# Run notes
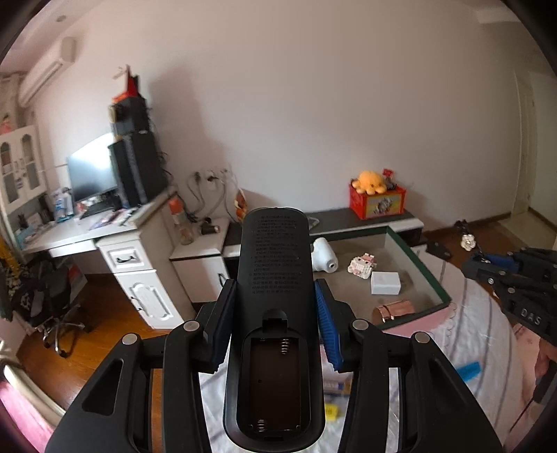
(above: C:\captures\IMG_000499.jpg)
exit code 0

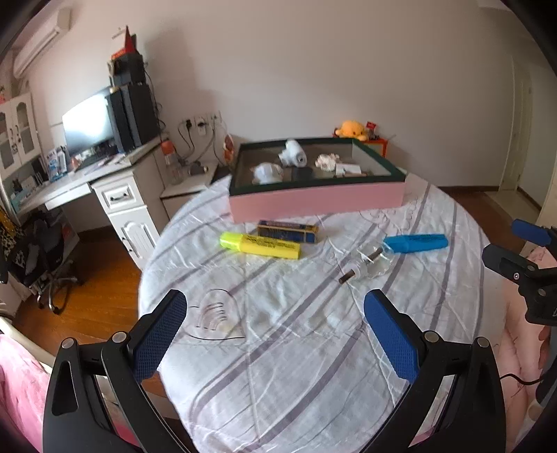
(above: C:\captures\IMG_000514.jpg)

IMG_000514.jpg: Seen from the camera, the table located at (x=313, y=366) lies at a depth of 15 cm.
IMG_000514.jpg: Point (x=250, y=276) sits 23 cm from the camera.
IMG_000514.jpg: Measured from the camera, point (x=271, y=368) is 15 cm away.
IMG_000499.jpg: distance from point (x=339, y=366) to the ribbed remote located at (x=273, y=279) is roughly 6 cm
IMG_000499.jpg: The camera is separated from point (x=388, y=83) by 100 cm.
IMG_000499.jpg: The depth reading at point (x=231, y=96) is 103 cm.
